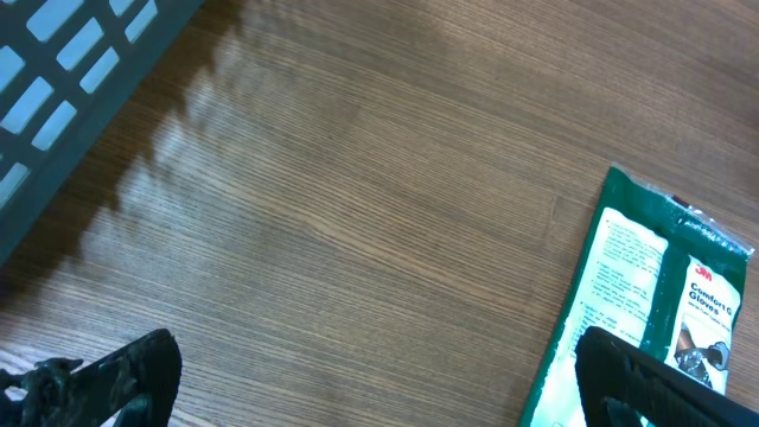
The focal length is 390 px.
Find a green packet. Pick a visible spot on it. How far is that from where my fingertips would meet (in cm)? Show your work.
Where the fingertips would meet: at (377, 350), depth ≈ 9.5 cm
Green packet: at (659, 272), depth ≈ 27.6 cm
Ahead = object depth − fingertip depth = 27.6 − 9.5 = 18.1 cm
Right of the fingertips ≈ 20.3 cm
Down from the fingertips ≈ 0.8 cm
Distance = √(ahead² + right² + down²) = √(18.1² + 20.3² + 0.8²) = 27.2 cm
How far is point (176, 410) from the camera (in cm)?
8.6
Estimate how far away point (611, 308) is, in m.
0.262
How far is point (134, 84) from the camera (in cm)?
24.4
